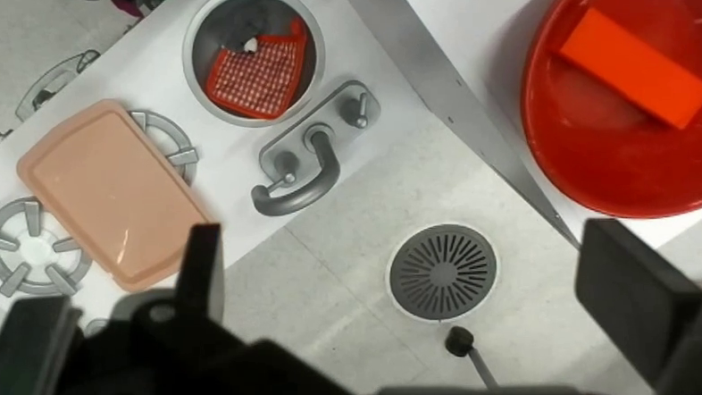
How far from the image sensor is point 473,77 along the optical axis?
38.6cm

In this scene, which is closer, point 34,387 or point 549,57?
point 34,387

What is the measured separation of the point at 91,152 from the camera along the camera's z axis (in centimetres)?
72.5

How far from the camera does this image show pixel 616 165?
398mm

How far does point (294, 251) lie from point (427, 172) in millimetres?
306

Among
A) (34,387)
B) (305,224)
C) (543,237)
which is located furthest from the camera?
(543,237)

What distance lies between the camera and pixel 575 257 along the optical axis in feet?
4.702

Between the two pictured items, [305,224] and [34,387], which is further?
[305,224]

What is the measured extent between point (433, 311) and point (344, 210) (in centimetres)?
30.7

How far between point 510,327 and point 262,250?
0.570 metres

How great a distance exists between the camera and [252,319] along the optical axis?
1372 mm

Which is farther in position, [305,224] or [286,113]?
[305,224]

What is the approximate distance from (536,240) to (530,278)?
86 mm

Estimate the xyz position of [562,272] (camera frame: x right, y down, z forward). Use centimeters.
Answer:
(44.1, 15.6, 143.9)

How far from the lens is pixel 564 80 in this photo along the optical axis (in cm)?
39.5

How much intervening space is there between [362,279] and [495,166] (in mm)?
827

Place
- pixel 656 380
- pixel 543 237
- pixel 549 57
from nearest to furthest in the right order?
pixel 656 380 → pixel 549 57 → pixel 543 237

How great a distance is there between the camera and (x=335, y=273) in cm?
135.0

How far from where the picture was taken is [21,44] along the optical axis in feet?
3.591

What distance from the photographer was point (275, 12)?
0.724 m

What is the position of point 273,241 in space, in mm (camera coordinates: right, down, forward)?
(-156, 88, 1303)

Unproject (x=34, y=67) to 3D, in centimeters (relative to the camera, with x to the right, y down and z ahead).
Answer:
(-56.4, -23.2, 111.4)

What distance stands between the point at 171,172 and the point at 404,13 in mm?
425
